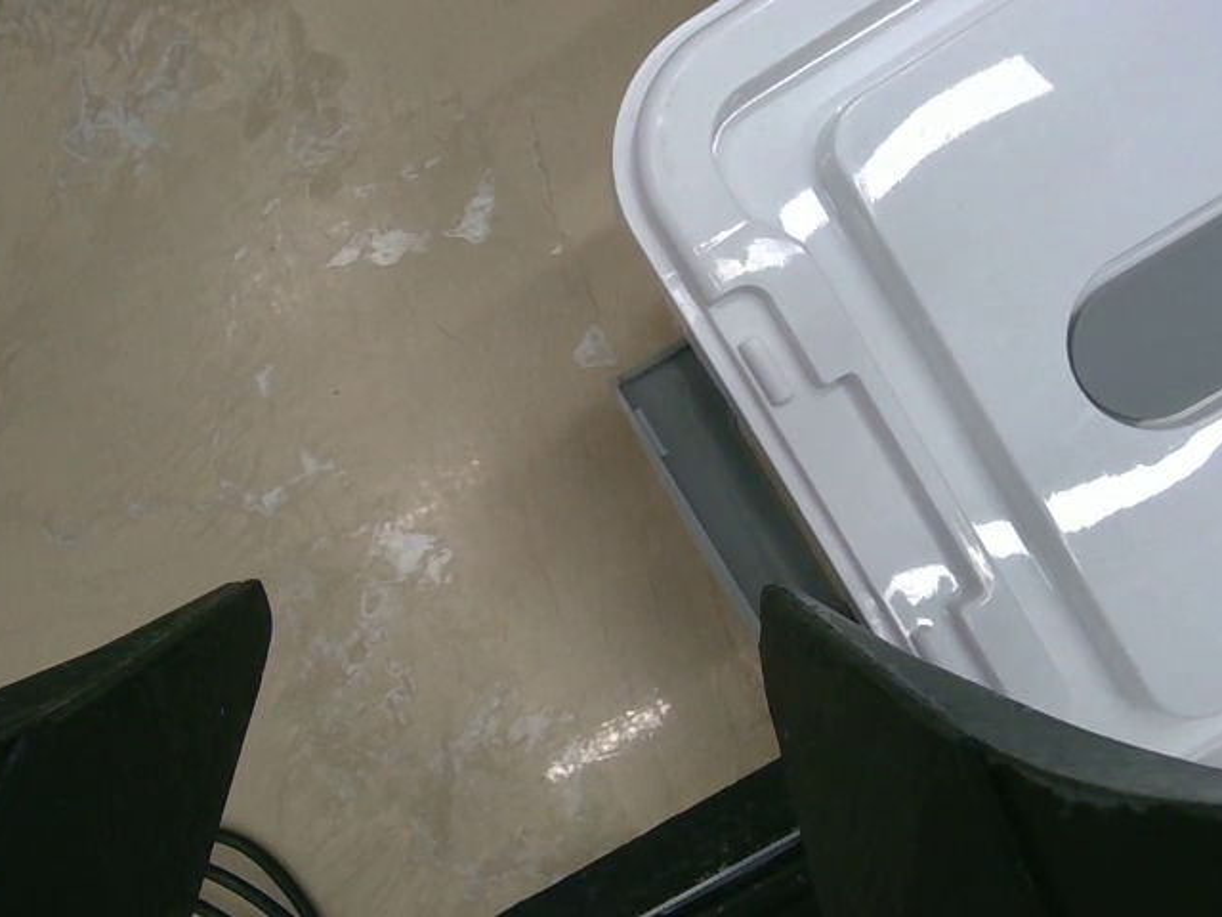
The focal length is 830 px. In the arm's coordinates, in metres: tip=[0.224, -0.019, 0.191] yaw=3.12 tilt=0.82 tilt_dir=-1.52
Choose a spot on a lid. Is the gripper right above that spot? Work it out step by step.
Lid: at (988, 209)
Going straight down, the gripper lands at: (564, 513)
Error right in the picture ≈ 0.094 m
Error up in the picture ≈ 0.077 m
Picture right, in the arm's axes = (cos(yaw), sin(yaw)) = (cos(3.12), sin(3.12)) = (-1.000, 0.022)
Picture up, in the arm's axes = (-sin(yaw), cos(yaw)) = (-0.022, -1.000)
Move = error right * picture right + error up * picture up = 0.094 * (-1.000, 0.022) + 0.077 * (-0.022, -1.000) = (-0.096, -0.075) m
Target = tip + move = (0.224, -0.019) + (-0.096, -0.075) = (0.128, -0.094) m
Length of the move = sqrt((-0.096)^2 + (-0.075)^2) = 0.122 m
Lined up (within 0.02 m)? 0.122 >= 0.02, so no
